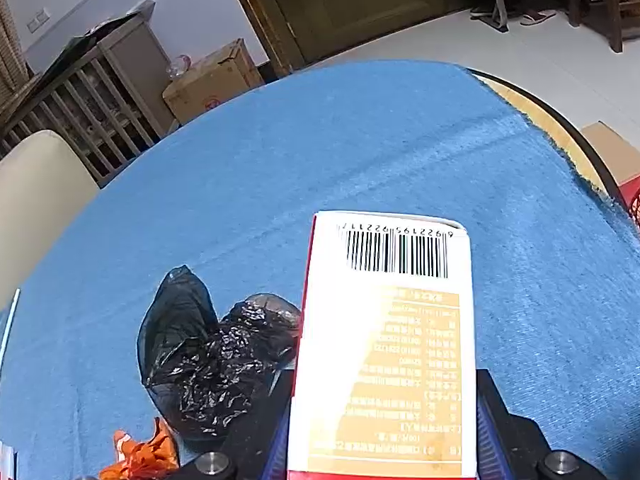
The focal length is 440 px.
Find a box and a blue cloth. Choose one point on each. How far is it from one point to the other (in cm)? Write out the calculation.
Box: pixel (385, 351), depth ≈ 10.5 cm
Blue cloth: pixel (311, 181), depth ≈ 43.9 cm
Difference in the image plane ≈ 13.2 cm
Depth difference = 43.9 - 10.5 = 33.4 cm
Straight-line distance = sqrt(difference in the image plane^2 + depth difference^2) = sqrt(13.2^2 + 33.4^2) = 35.9 cm
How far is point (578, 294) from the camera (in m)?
0.257
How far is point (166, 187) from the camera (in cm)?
57.0
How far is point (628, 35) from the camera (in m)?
1.626
